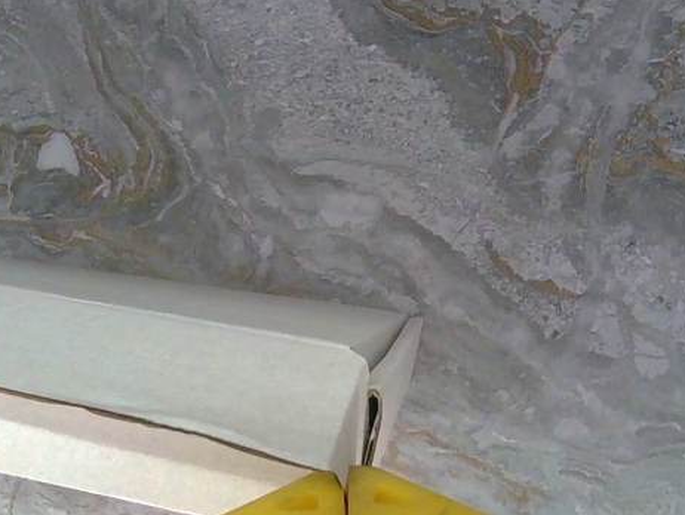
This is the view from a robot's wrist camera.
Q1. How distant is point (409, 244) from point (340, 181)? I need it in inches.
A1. 1.5 inches

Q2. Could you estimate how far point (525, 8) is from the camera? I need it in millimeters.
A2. 222 millimeters

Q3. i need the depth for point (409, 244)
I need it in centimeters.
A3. 22.7 centimeters

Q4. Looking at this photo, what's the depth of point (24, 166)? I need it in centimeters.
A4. 26.0 centimeters

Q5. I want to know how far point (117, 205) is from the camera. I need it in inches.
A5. 9.9 inches

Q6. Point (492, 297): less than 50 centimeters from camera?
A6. yep

